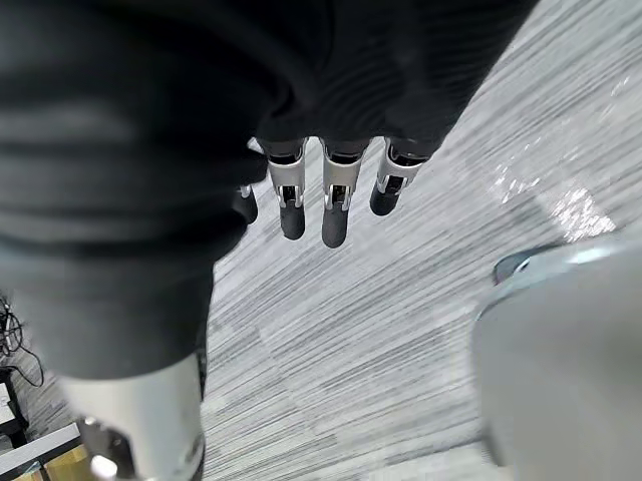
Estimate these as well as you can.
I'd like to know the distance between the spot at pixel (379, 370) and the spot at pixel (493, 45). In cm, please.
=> 58.7 centimeters
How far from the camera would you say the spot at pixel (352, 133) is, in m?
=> 0.084 meters
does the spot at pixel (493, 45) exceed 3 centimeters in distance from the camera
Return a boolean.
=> true
